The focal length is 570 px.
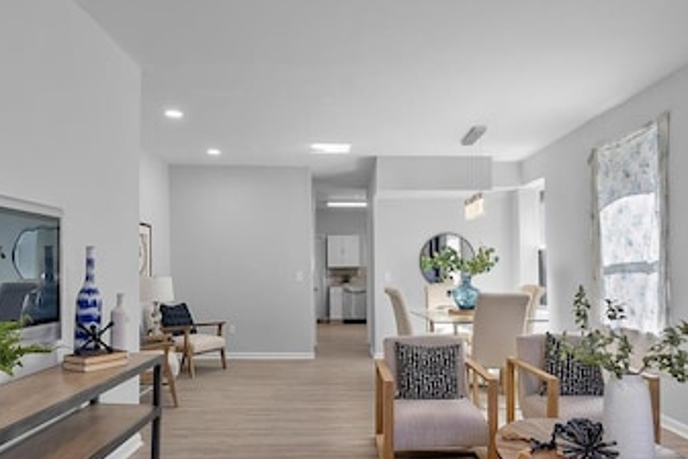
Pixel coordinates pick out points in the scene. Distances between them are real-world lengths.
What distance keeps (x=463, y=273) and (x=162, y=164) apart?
13.6 feet

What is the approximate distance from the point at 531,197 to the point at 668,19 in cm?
483

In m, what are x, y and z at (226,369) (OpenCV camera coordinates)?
(-1.45, 1.74, 6.95)

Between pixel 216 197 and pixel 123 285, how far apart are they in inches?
165

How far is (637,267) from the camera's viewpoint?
4.76 m

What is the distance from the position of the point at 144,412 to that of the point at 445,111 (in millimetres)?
3683

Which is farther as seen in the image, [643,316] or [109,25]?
[643,316]

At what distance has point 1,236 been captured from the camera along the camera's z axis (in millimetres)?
2336

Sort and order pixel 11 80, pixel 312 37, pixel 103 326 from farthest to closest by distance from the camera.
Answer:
pixel 312 37, pixel 103 326, pixel 11 80

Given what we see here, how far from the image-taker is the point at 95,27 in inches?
133

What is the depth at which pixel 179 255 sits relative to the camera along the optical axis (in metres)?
7.79

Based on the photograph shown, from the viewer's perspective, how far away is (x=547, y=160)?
6.91 meters

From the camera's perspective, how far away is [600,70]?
425cm

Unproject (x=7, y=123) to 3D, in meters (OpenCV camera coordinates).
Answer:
(-1.43, -0.44, 2.47)

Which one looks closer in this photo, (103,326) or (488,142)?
(103,326)

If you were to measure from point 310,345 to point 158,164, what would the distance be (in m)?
3.13

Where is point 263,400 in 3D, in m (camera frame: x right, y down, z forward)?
(-0.77, 1.64, 5.36)

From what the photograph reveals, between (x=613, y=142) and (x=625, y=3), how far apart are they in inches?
91.0

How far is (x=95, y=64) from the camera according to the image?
337 cm

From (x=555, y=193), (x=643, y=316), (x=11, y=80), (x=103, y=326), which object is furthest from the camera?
(x=555, y=193)

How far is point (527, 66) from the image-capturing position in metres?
4.14

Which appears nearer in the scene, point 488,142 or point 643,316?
point 643,316

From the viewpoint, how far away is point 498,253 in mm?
8319
